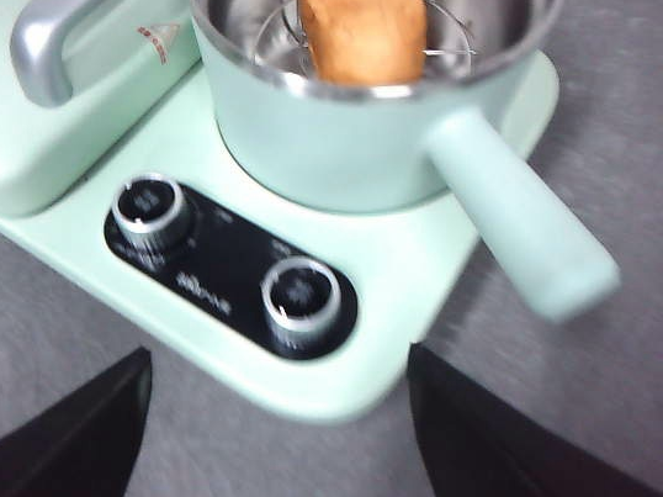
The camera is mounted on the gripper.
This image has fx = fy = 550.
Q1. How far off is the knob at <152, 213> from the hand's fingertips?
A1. Around 151mm.

